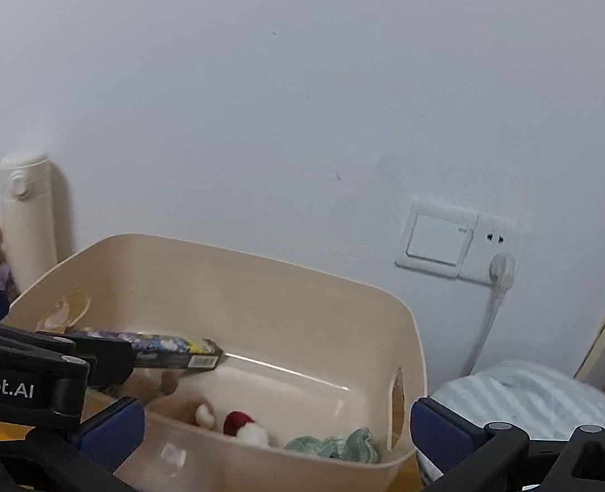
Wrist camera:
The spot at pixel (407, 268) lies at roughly 507 millimeters from the camera.
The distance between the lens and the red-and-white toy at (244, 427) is 281 millimeters.
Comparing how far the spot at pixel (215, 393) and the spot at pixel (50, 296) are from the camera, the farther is the spot at pixel (215, 393).
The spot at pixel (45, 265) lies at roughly 443 millimeters from the camera.
